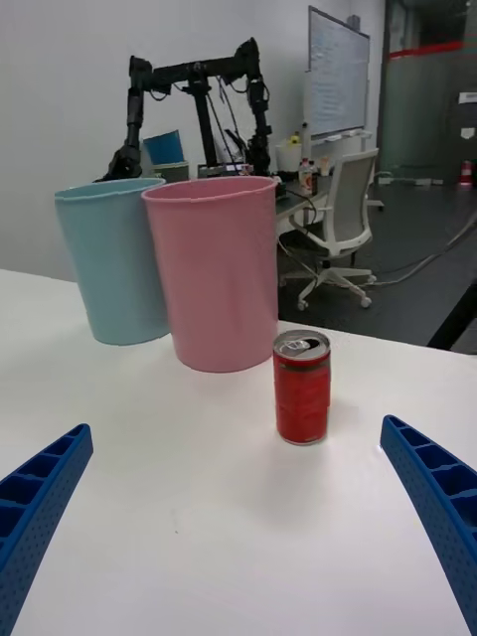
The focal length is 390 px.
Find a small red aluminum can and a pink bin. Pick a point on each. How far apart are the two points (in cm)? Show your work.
Small red aluminum can: pixel (302, 370), depth: about 33.8 cm
Pink bin: pixel (216, 256), depth: about 43.1 cm
Gap in the image plane: about 13.8 cm
Depth gap = 43.1 - 33.8 = 9.3 cm
Total distance = sqrt(gap in the image plane^2 + depth gap^2) = sqrt(13.8^2 + 9.3^2) = 16.6 cm
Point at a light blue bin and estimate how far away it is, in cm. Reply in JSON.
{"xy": [109, 241], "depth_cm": 51.5}
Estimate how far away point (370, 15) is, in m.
4.99
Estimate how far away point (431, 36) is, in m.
5.52
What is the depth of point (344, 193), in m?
2.29
